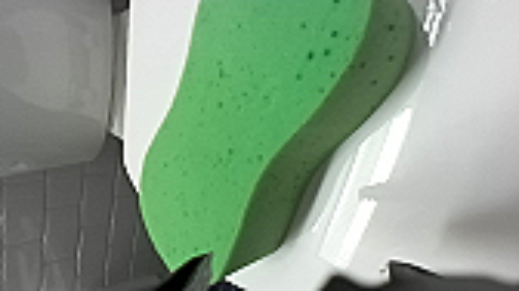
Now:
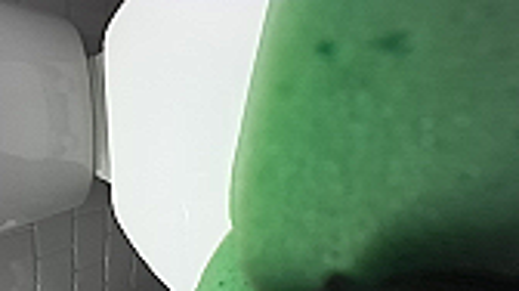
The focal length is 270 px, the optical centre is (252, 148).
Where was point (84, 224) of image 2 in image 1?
[94, 185]
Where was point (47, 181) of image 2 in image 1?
[64, 130]
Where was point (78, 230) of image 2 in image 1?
[88, 190]
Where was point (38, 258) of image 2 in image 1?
[48, 210]
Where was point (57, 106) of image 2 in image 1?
[79, 59]
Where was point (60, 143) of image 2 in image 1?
[79, 96]
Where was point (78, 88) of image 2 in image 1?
[101, 44]
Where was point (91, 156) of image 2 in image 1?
[107, 112]
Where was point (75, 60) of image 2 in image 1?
[101, 16]
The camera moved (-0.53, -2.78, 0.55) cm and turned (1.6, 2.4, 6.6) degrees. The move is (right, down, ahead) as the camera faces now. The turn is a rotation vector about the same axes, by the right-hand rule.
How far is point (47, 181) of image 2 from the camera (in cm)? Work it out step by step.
In image 1: (64, 130)
Lens distortion: small
Corrected for the turn = (64, 130) rotated by (-1.6, -2.4, -6.6) degrees = (46, 160)
Shift in y = 160 - 181 = -21 px
Pixels from centre = 160 - 148 = 12 px
Depth = (focal length · move down - pixels from centre · move ahead) / shift = (270 · (-2.78) - 12 · 0.55) / (-21) = (-750.6 - 6.6) / (-21) = -757.2 / (-21) = 36.1 cm
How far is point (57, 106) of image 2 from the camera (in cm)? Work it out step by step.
In image 1: (79, 59)
Lens distortion: small
Corrected for the turn = (79, 59) rotated by (-1.6, -2.4, -6.6) degrees = (55, 86)
Shift in y = 86 - 106 = -20 px
Pixels from centre = 86 - 148 = -62 px
Depth = (focal length · move down - pixels from centre · move ahead) / shift = (270 · (-2.78) - (-62) · 0.55) / (-20) = (-750.6 - (-34.1)) / (-20) = -716.5 / (-20) = 35.8 cm
